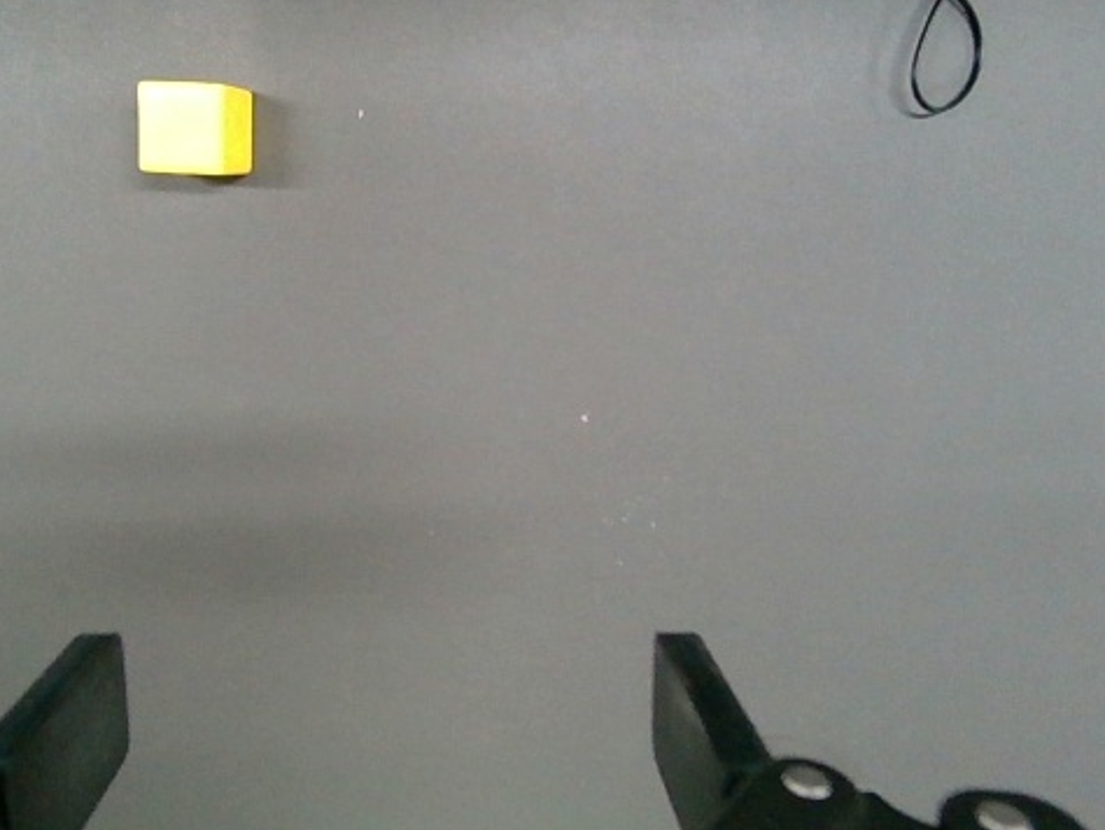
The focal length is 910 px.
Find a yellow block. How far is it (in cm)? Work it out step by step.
Location: (194, 122)
Endpoints: (139, 126), (251, 130)
Size in pixels = sqrt((251 - 139)^2 + (130 - 126)^2) = 112 px
Physical size ≈ 6.3 cm
Depth = focal length * physical size / size in pixels = 910 * 6.3 / 112 = 51.2 cm
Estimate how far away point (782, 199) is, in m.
0.55
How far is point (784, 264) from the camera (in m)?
0.55
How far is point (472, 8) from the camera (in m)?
0.53
